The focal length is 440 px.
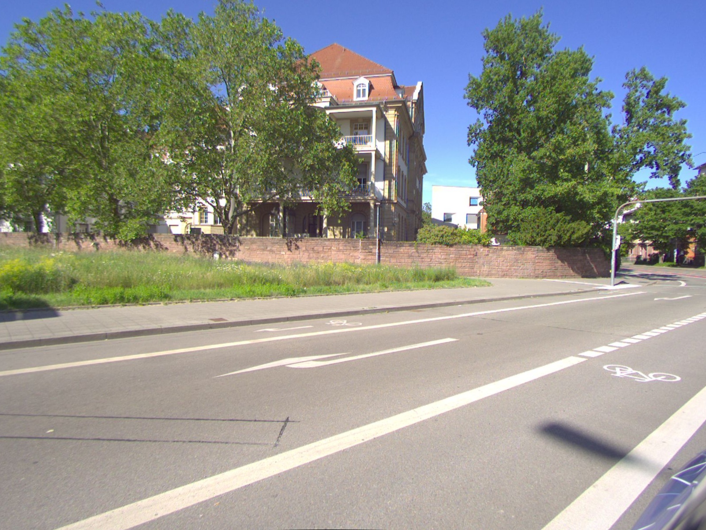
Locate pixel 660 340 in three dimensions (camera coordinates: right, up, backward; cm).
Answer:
(588, -140, -868)

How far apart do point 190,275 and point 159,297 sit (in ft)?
9.49

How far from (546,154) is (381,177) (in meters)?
15.1

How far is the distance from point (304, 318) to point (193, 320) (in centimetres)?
277

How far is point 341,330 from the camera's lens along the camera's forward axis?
9.23m

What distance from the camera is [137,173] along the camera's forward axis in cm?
2822

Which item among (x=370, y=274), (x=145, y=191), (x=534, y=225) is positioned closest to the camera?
(x=370, y=274)

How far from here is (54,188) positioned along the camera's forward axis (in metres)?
39.8

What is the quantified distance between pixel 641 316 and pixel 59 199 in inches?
1557

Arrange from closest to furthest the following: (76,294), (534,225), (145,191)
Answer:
1. (76,294)
2. (145,191)
3. (534,225)

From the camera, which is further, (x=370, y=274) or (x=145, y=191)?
(x=145, y=191)

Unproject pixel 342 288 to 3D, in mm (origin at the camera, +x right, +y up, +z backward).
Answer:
(-405, -827, -15998)

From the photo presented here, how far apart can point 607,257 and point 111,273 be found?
1504 inches

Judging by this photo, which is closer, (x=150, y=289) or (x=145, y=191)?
(x=150, y=289)

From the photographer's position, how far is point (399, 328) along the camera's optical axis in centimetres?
961

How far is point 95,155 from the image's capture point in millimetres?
36693

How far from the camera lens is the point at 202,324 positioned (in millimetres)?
9085

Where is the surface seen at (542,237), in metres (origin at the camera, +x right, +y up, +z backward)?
(13.63, 1.91, -32.28)

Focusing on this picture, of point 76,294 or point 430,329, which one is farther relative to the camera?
point 76,294

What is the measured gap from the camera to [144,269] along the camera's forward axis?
1339cm

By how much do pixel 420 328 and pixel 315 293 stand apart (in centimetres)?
579

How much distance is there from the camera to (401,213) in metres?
46.7

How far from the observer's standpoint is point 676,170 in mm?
31553
